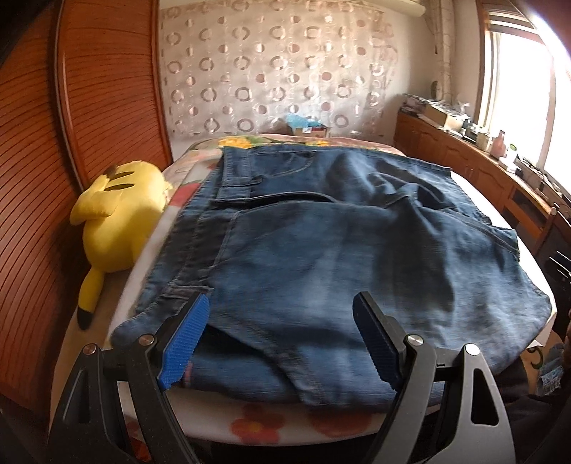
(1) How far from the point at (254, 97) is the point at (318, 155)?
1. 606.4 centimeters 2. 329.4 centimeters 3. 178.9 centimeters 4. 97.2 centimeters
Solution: 3
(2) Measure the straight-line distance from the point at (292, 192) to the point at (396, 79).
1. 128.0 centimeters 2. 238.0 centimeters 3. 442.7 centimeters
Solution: 2
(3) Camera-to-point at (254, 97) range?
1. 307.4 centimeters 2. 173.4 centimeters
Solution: 2
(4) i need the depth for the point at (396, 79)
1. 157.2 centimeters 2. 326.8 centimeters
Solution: 1
